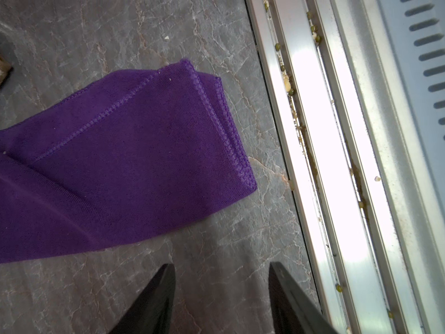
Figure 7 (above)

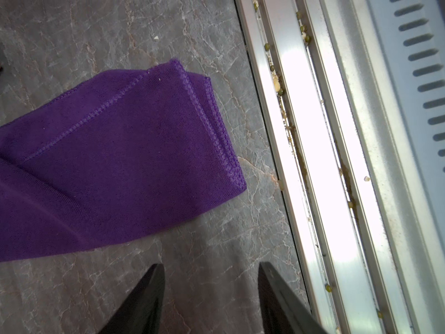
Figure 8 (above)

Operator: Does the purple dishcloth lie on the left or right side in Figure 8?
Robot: left
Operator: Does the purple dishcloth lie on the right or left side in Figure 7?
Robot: left
